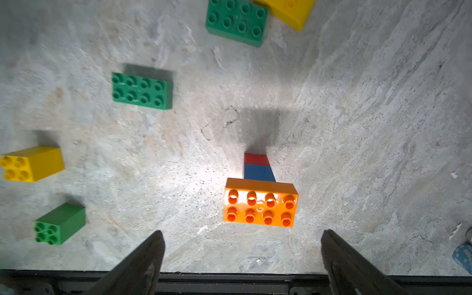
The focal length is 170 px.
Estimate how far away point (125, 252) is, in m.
0.279
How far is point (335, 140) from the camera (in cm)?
22.9
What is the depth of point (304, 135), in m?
0.228
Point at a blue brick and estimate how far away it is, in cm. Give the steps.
Position in the image: (256, 172)
Edges: (243, 171), (273, 174)
Span in the image = √((273 - 243)² + (174 - 171)²) = 30 px
Physical span ≈ 3.1 cm
Depth = focal length × physical span / span in the image = 170 × 3.1 / 30 = 17.6 cm
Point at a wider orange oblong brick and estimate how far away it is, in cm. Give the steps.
Position in the image: (256, 194)
Edges: (224, 199), (296, 206)
Span in the image = √((296 - 224)² + (206 - 199)²) = 72 px
Physical span ≈ 6.1 cm
Depth = focal length × physical span / span in the image = 170 × 6.1 / 72 = 14.4 cm
